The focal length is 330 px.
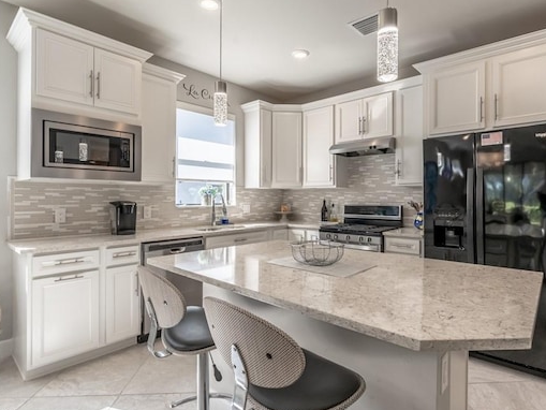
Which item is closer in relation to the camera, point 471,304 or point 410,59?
point 471,304

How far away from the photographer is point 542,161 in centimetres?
222

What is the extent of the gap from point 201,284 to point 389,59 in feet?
8.99

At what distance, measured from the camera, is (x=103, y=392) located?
2217mm

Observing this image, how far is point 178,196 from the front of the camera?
12.5 ft

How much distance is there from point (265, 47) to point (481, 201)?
242 cm

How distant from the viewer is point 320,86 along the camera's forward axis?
4.46m

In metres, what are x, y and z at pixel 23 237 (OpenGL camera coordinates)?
(-2.00, -0.26, -2.71)

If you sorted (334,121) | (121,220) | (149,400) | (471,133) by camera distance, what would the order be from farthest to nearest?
1. (334,121)
2. (121,220)
3. (471,133)
4. (149,400)

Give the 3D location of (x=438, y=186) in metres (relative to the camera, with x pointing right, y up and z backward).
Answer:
(1.40, 0.16, -2.72)

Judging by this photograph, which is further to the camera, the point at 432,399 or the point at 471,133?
the point at 471,133

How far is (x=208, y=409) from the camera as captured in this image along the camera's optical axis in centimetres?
169

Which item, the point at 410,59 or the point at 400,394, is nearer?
the point at 400,394

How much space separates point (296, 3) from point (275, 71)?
1388 millimetres

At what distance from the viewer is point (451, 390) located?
1.23 metres

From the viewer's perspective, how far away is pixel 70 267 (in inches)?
96.4

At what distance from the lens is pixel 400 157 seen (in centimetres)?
344

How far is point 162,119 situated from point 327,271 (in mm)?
2532

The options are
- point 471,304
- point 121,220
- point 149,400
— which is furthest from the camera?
point 121,220

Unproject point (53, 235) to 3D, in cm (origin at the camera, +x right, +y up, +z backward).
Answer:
(-185, -26, -285)

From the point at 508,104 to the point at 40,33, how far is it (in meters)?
3.57

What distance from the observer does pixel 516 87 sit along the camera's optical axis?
8.17 ft

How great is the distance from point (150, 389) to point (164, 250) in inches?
42.7
